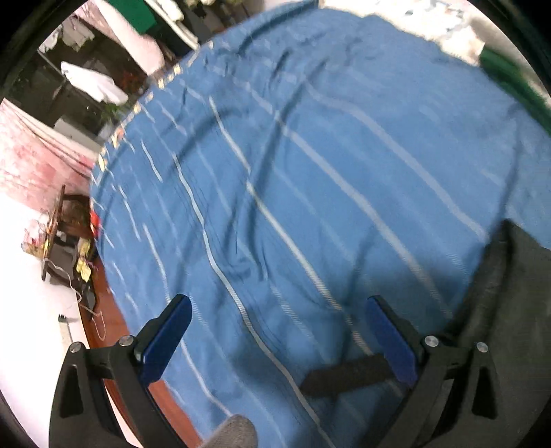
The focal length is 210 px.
> How far is the point near (344, 376) located from pixel (408, 125)?
24.5 centimeters
> Pixel (203, 109) — depth?
27.9 centimeters
> How much distance separates the camera from the blue sheet near (310, 155)?
19.6 centimeters
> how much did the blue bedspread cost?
i can't tell its price from a photo.
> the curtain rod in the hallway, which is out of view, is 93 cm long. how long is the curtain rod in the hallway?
93 cm
> At what distance from the camera does the point near (344, 376) appear?
13.1 centimeters
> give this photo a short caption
gripper over a striped blue bedspread
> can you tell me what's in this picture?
a wrist or gripper camera looks down at a rumpled blue bedspread with pale wavy stripes, with dark gripper fingers at the bottom, dark fabric on the right and some clutter on the floor to the left.
